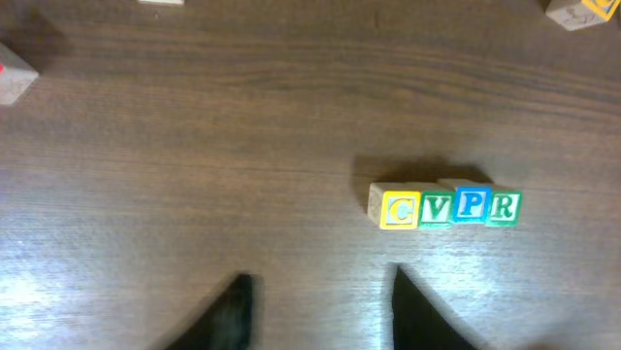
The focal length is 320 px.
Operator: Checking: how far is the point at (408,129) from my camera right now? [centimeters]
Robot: Looks like 26.0 centimeters.
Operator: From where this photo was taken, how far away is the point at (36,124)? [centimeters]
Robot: I'd say 21.5 centimeters.
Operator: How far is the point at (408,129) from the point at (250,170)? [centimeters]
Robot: It comes to 13.2 centimeters.
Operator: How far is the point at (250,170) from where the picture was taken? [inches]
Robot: I'd say 9.7 inches.
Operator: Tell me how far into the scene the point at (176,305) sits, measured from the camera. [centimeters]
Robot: 25.7 centimeters, roughly.
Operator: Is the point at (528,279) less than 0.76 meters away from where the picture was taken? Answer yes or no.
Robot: yes
